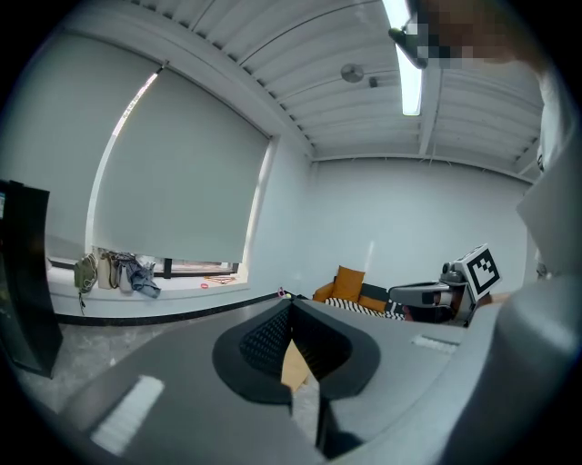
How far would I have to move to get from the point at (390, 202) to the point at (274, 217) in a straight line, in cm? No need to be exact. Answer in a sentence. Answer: The direct distance between the point at (390, 202) and the point at (274, 217) works out to 181 centimeters.
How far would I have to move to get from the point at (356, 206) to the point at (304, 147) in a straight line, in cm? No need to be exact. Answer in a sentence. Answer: The direct distance between the point at (356, 206) and the point at (304, 147) works out to 137 centimeters.
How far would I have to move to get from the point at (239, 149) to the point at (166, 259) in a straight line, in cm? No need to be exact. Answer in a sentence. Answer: The direct distance between the point at (239, 149) and the point at (166, 259) works out to 154 centimeters.
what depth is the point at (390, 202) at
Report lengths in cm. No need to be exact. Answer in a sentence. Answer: Relative to the camera, the point at (390, 202) sits at a depth of 182 centimeters.
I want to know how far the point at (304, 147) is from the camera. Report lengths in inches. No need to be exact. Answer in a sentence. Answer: The estimated depth of the point at (304, 147) from the camera is 87 inches.
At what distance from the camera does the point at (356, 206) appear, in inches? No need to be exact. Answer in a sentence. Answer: Relative to the camera, the point at (356, 206) sits at a depth of 83 inches.
